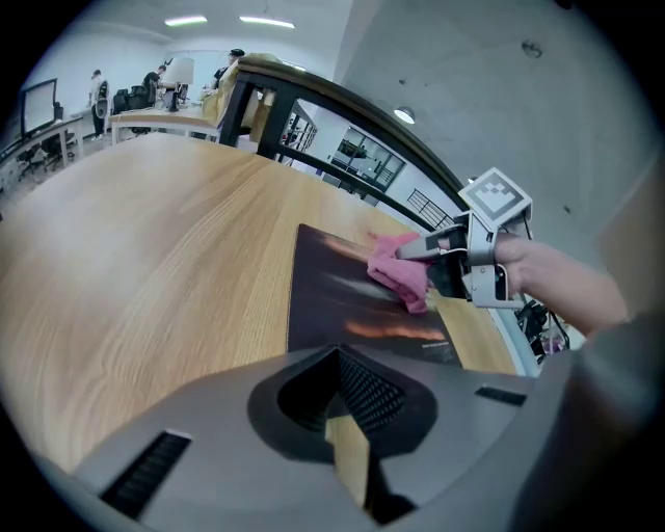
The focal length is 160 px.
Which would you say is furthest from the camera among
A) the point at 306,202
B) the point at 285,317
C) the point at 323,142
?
the point at 323,142

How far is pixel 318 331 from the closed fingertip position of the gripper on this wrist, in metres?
0.020

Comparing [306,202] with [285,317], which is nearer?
[285,317]

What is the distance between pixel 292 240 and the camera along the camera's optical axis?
177 mm

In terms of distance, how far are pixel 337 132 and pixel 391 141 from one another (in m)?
5.983

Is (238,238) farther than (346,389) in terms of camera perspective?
Yes

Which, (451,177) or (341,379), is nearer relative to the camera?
(341,379)

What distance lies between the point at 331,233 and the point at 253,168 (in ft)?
0.722

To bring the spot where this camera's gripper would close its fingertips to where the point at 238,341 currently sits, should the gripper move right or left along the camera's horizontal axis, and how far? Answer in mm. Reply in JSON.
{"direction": "left", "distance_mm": 68}

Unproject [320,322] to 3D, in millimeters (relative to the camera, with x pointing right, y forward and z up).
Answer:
(-9, 124, -45)

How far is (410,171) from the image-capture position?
17.497 ft

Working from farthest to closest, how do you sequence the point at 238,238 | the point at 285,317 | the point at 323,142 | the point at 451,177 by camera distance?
the point at 323,142, the point at 451,177, the point at 238,238, the point at 285,317

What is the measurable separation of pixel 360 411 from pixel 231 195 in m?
0.259

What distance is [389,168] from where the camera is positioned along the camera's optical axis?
210.41 inches

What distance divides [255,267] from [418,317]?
0.669 feet

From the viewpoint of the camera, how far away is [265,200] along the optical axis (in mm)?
208

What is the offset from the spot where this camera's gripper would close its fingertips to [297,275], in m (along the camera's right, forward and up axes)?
(-0.040, 0.036, 0.046)

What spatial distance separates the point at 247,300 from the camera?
0.107 meters

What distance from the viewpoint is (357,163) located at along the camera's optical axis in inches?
206.43

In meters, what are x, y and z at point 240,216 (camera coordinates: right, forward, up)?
(-0.105, 0.162, 0.059)

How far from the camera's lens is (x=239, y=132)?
40.1 centimetres

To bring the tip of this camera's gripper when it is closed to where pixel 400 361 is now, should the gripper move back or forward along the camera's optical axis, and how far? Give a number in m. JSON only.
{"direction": "back", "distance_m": 0.033}

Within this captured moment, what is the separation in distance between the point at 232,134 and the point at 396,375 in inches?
26.89

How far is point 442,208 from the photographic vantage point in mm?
5407

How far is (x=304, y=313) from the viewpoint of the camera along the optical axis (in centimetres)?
12.3

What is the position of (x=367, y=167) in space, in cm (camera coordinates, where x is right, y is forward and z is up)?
(137.7, 534.2, 383.7)

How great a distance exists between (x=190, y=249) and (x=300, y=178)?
310 mm
